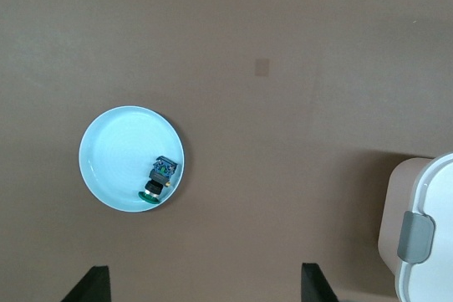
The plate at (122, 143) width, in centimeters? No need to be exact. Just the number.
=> 18
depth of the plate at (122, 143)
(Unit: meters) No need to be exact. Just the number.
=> 0.57
